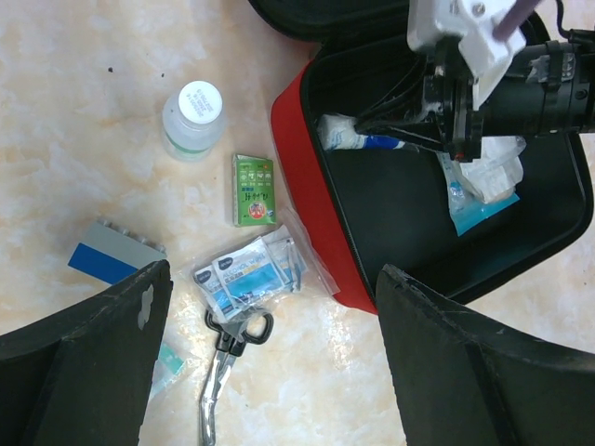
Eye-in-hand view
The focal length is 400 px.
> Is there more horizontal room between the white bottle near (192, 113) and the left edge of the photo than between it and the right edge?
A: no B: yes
A
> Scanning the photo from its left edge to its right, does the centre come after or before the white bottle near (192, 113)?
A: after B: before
A
